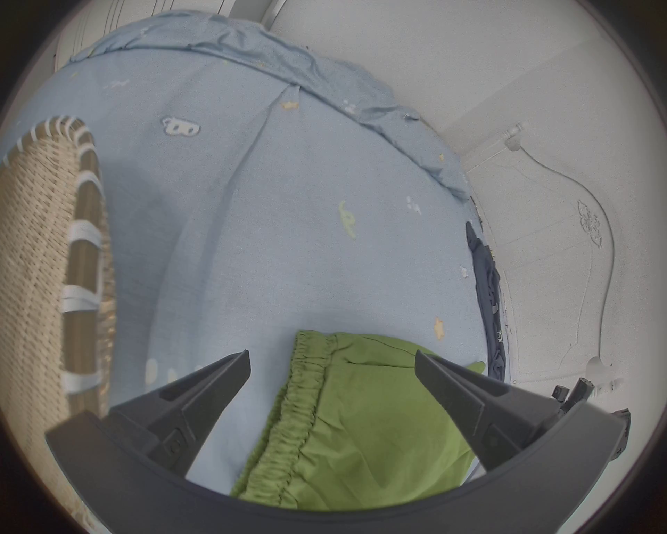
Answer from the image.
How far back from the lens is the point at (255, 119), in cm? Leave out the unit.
18.9
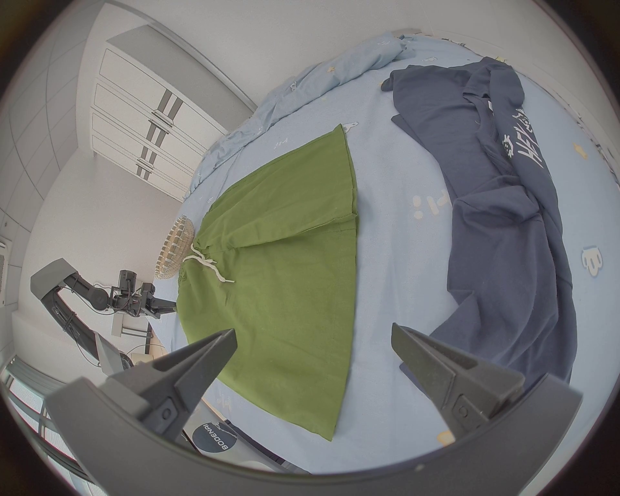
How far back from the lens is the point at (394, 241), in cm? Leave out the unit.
17.0
